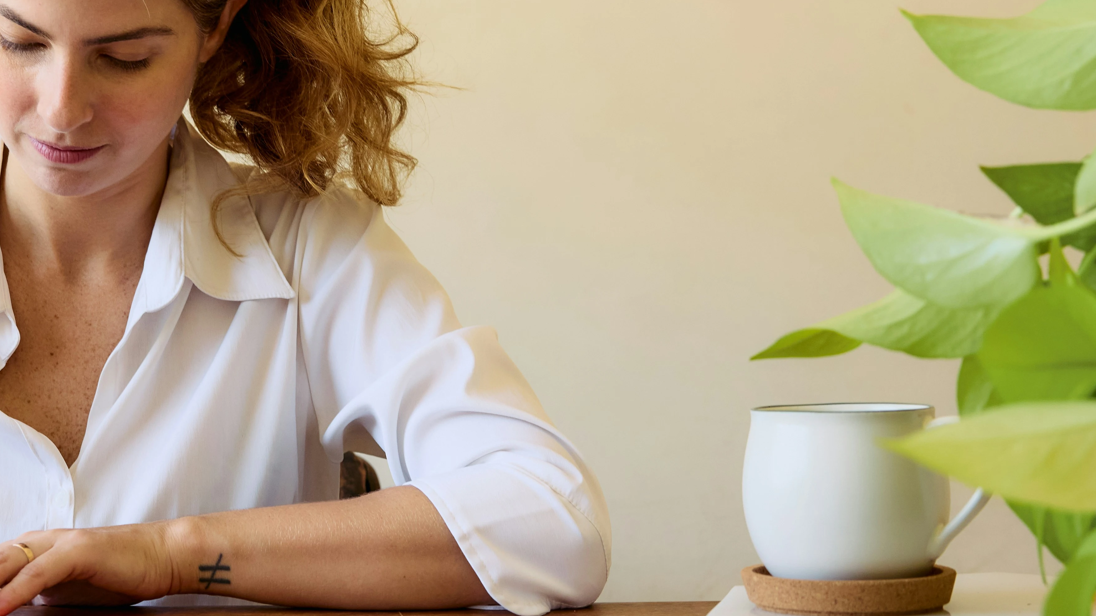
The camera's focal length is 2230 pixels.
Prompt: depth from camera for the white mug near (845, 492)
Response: 3.2 feet

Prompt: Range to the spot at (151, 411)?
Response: 4.7 feet

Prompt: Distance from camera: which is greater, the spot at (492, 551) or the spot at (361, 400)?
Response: the spot at (361, 400)

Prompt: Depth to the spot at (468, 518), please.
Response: 4.0 feet

